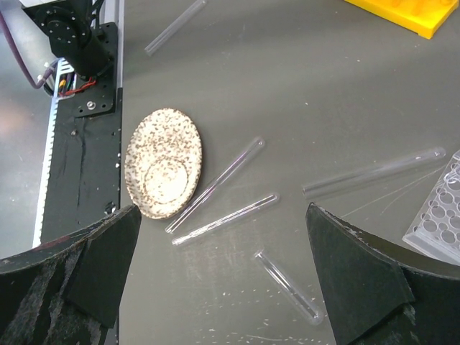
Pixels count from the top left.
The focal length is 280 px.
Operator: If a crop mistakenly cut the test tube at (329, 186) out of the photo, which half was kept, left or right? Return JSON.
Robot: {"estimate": "left"}
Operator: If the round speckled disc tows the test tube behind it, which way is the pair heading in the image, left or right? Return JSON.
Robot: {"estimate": "left"}
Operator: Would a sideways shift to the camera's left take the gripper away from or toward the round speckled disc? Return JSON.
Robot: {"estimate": "toward"}
